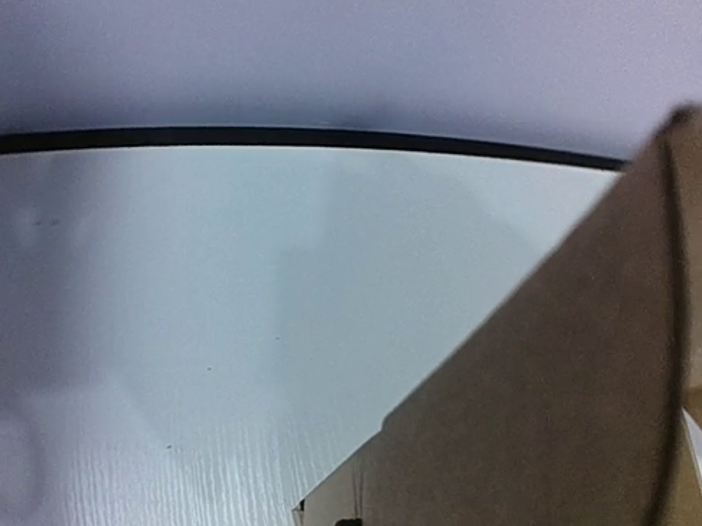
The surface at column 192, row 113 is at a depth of 401 mm.
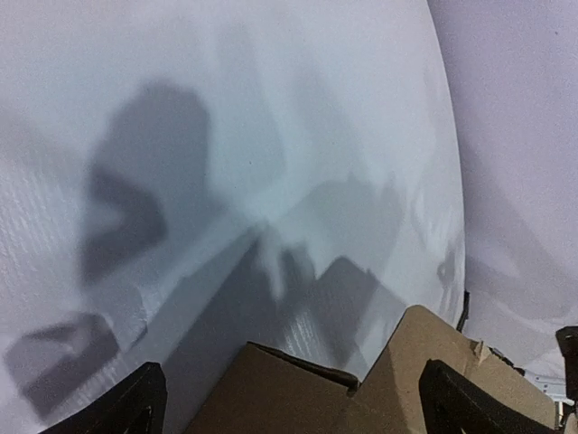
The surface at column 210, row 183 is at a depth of 133 mm.
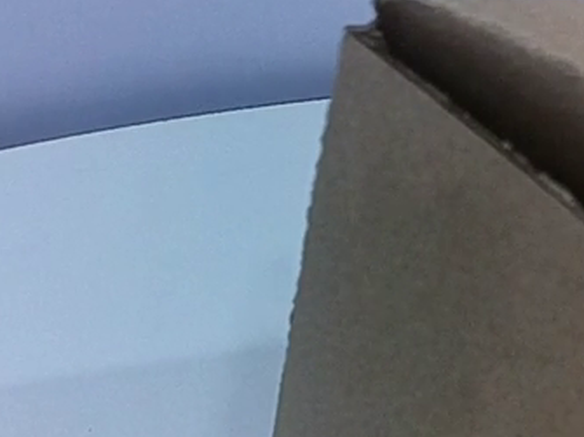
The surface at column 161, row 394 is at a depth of 242 mm.
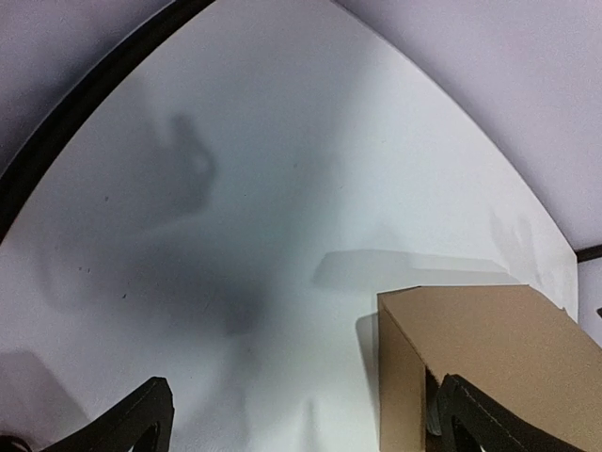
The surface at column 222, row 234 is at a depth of 278 mm.
